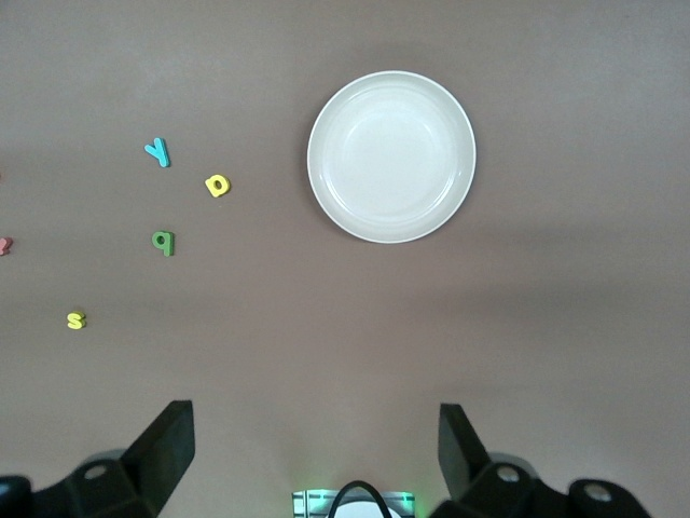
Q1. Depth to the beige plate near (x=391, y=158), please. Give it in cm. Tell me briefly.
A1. From the lens, the beige plate near (x=391, y=158) is about 50.8 centimetres away.

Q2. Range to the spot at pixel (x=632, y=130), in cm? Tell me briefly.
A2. From where the picture was taken, the spot at pixel (x=632, y=130) is about 49.3 centimetres away.

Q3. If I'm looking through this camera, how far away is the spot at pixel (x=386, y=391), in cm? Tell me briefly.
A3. The spot at pixel (x=386, y=391) appears at a camera distance of 60.9 centimetres.

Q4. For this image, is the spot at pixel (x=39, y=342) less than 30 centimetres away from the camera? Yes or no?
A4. no

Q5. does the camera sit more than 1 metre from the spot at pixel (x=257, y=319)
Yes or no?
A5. no

